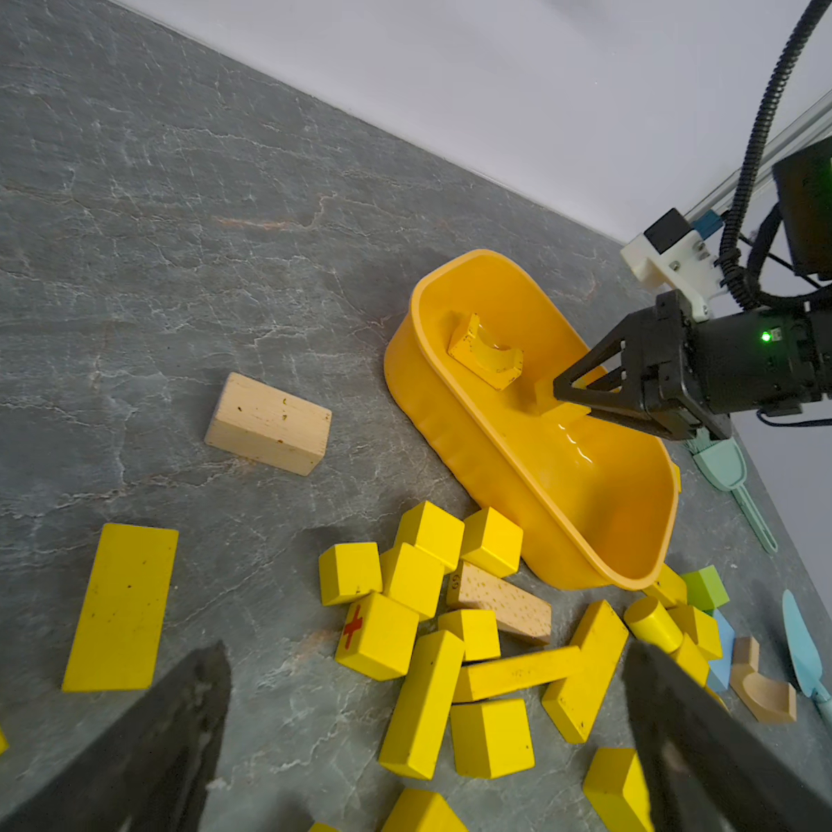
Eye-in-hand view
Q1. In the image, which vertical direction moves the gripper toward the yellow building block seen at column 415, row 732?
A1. down

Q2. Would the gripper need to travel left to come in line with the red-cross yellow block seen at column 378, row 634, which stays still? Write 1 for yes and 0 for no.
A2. 1

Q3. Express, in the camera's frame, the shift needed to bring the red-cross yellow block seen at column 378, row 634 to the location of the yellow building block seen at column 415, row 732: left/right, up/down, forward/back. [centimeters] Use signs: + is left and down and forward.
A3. (-1.8, 3.9, -1.1)

